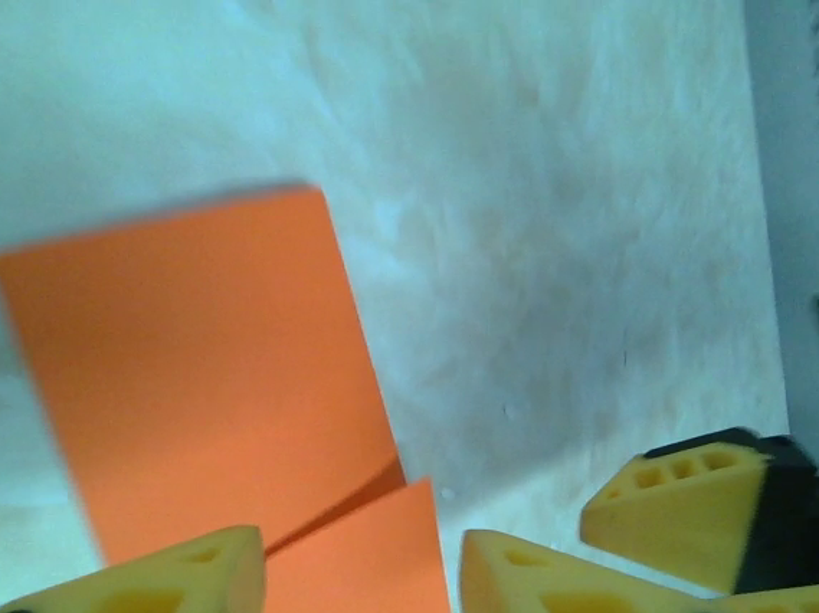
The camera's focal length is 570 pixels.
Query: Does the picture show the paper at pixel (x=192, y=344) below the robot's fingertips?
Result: no
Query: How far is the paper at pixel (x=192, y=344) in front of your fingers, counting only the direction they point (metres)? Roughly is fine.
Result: 0.07m
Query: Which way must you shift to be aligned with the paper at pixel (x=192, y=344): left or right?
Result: left
